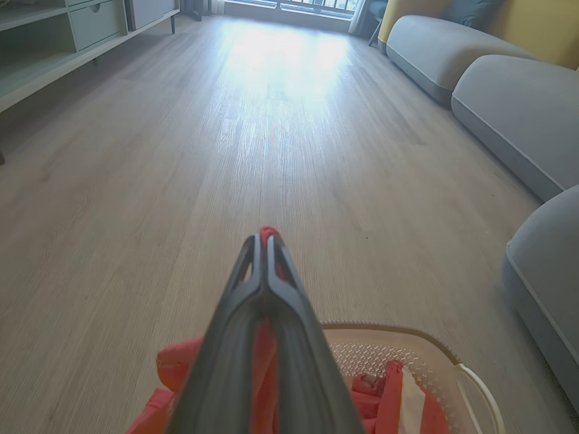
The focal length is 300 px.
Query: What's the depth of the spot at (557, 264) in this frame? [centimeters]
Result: 56.6 cm
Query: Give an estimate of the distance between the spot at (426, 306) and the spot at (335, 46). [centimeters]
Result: 258.6 cm
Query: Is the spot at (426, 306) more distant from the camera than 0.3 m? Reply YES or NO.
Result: YES
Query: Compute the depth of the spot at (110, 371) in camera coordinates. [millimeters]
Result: 491 mm
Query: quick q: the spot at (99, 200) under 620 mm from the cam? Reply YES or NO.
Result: NO
